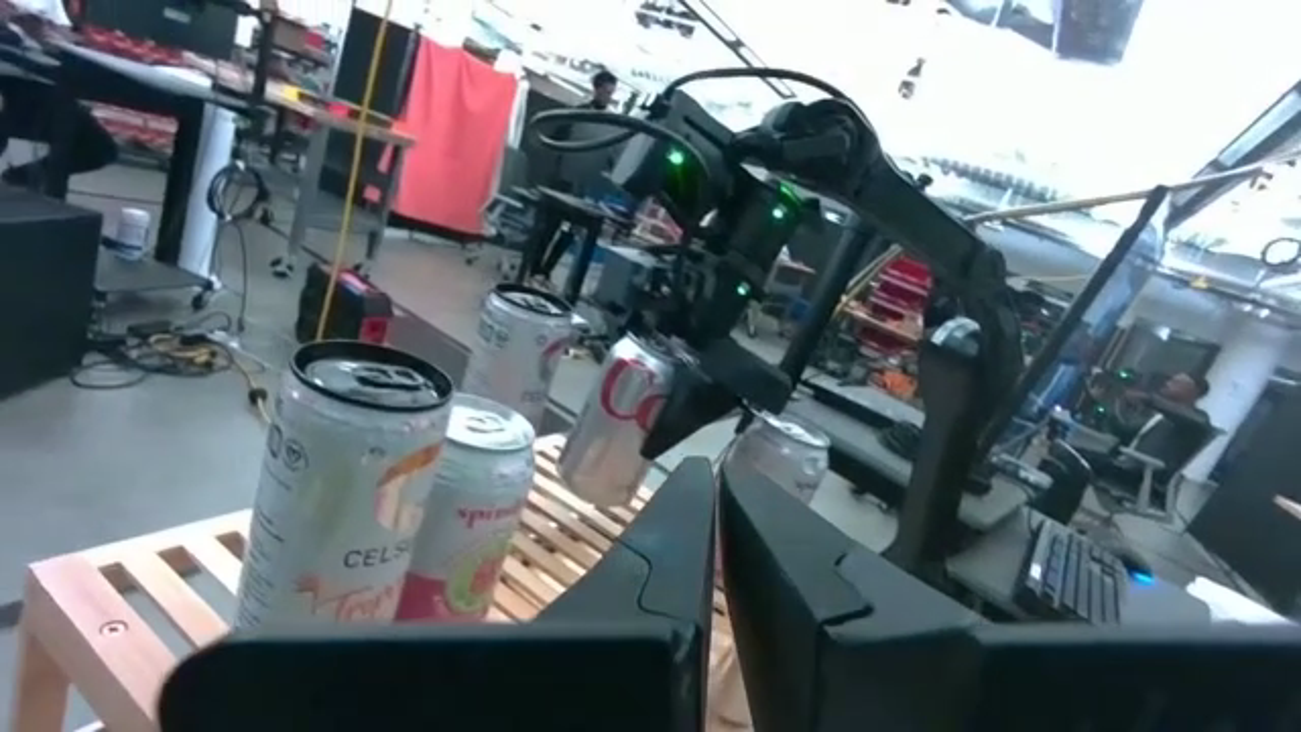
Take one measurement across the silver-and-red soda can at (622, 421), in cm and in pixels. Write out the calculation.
Physical span ≈ 12.5 cm
Endpoints: (585, 500), (660, 344)
Apparent span = √((660 − 585)² + (500 − 344)²) = 173 px
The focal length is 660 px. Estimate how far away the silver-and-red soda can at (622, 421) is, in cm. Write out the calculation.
Distance from the camera = focal length × physical span / apparent span = 660 × 12.5 / 173 = 47.7 cm
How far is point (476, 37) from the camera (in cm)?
571.2
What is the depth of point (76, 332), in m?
2.176
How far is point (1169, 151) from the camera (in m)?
4.214
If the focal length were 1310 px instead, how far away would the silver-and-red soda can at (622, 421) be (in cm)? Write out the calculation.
Distance from the camera = focal length × physical span / apparent span = 1310 × 12.5 / 173 = 94.7 cm
